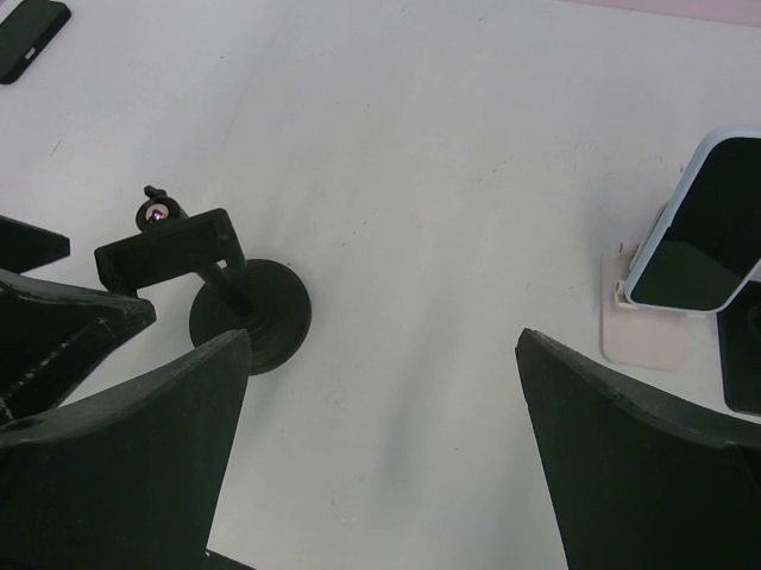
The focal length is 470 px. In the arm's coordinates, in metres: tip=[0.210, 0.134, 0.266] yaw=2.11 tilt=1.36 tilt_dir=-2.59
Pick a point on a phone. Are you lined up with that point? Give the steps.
Phone: pixel (698, 255)
Where the gripper would land if lowered straight down: (413, 450)
Gap right in the picture ≈ 0.209 m
Gap up in the picture ≈ 0.114 m
Picture right, in the arm's axes = (cos(yaw), sin(yaw)) = (cos(2.11), sin(2.11)) = (-0.513, 0.858)
Picture up, in the arm's axes = (-sin(yaw), cos(yaw)) = (-0.858, -0.513)
Move = gap right × picture right + gap up × picture up = 0.209 × (-0.513, 0.858) + 0.114 × (-0.858, -0.513) = (-0.205, 0.121) m
Goal = tip + move = (0.210, 0.134) + (-0.205, 0.121) = (0.005, 0.255) m
Length of the move = √((-0.205)² + 0.121²) = 0.238 m
Lined up (within 0.02 m)? 0.238 ≥ 0.02, so no
